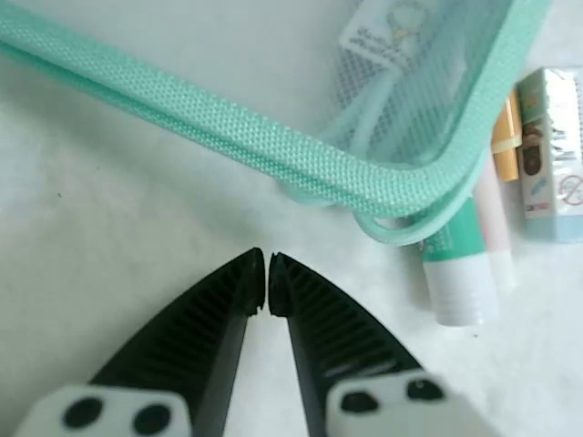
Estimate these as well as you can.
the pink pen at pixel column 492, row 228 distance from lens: 14.7 centimetres
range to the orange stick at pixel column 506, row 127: 14.7 centimetres
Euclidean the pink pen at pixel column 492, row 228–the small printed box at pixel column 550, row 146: 3.4 centimetres
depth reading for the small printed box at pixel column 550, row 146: 14.2 centimetres
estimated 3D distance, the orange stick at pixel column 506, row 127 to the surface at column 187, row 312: 12.4 centimetres
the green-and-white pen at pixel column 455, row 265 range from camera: 14.4 centimetres
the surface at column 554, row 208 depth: 14.1 centimetres
